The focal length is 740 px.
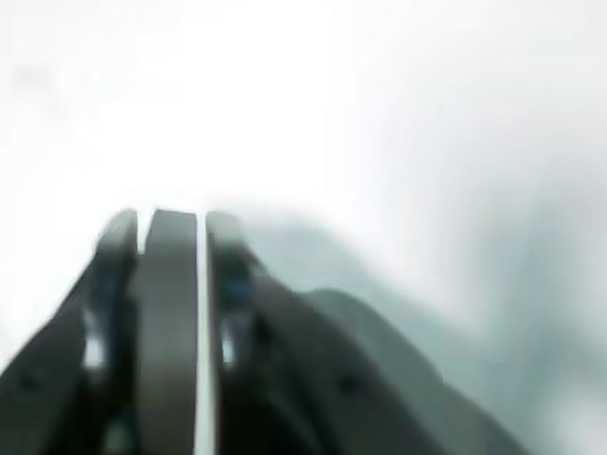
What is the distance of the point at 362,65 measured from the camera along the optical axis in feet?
0.466

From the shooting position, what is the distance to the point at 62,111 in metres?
0.156

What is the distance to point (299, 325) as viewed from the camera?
0.094 meters

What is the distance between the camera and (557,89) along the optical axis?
0.442ft

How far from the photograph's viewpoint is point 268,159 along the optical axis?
0.475 ft

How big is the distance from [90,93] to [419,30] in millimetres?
66

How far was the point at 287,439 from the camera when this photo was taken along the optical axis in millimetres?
83

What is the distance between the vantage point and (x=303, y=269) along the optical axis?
0.142 m

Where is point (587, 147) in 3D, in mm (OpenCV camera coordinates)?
(46, -12, 133)

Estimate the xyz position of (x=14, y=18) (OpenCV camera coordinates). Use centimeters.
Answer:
(-6.3, -4.5, 16.0)

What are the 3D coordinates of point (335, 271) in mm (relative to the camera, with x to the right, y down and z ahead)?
(5, 9, 141)

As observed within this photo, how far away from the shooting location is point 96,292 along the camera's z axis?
3.60 inches

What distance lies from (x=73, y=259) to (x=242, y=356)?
7.9 centimetres

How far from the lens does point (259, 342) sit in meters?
0.091

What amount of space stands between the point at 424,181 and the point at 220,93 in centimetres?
4.3

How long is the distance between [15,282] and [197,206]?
4.7 cm

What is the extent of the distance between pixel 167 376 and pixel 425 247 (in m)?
0.067

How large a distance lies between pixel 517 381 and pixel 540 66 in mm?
53
